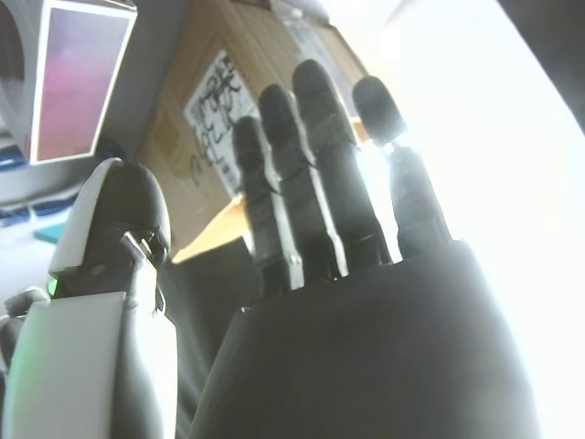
Operator: How far back from the lens is the surface at x=213, y=216? Roughly is fine.
Robot: around 13 inches
